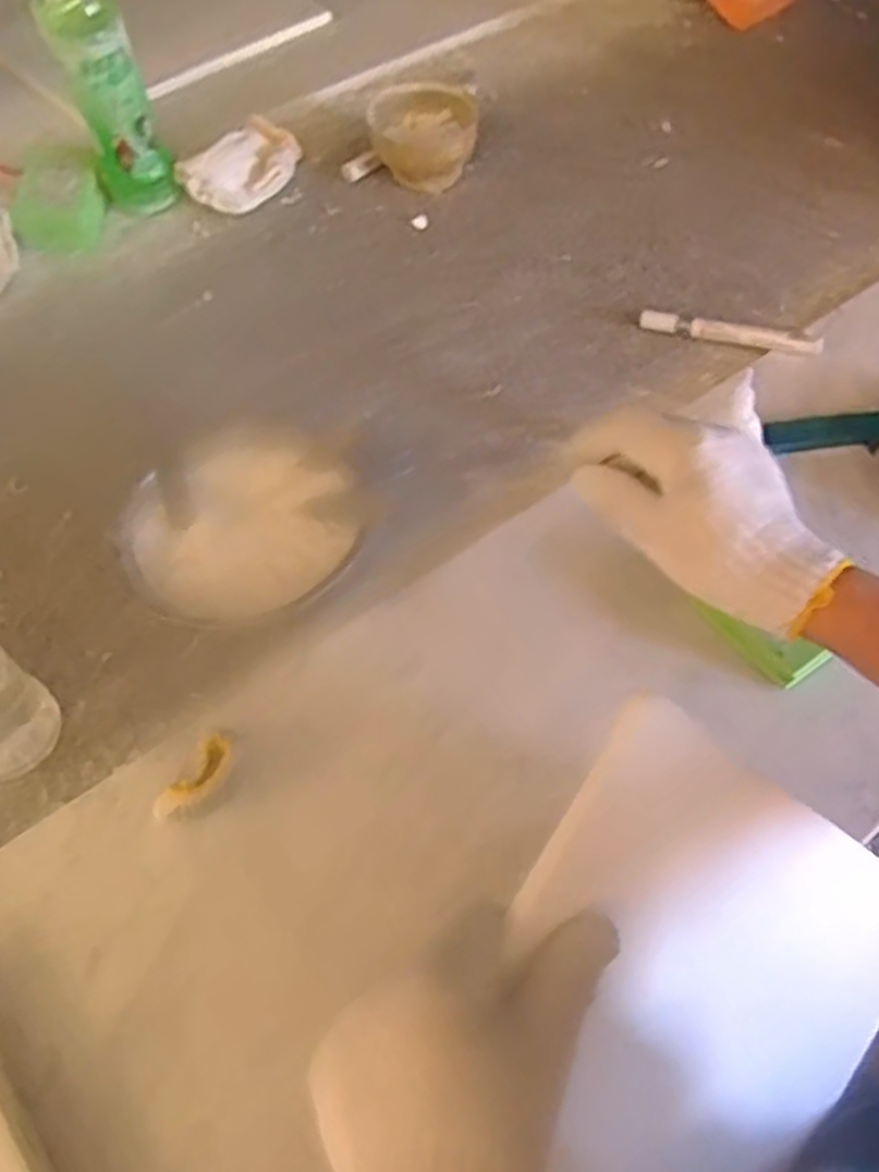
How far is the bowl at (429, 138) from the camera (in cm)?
77.4
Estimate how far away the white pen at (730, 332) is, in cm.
66.2
